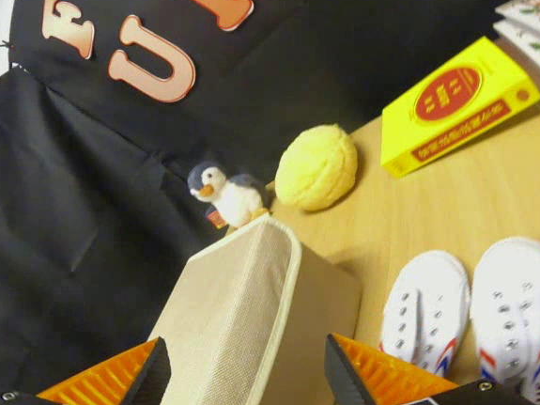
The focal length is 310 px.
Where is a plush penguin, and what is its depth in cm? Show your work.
Location: (223, 191)
Opposite edges: (189, 176), (265, 213)
Size in pixels = √((265 - 189)² + (213 - 176)²) = 85 px
Physical size ≈ 19.0 cm
Depth = focal length · physical size / size in pixels = 310 · 19.0 / 85 = 69.3 cm
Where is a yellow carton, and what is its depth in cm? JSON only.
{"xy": [478, 89], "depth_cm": 25.2}
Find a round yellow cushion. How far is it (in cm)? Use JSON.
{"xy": [319, 163], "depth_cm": 47.1}
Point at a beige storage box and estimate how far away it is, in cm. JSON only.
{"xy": [265, 287], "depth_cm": 24.8}
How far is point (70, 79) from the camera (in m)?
1.053
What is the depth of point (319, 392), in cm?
23.9
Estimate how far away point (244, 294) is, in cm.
23.9
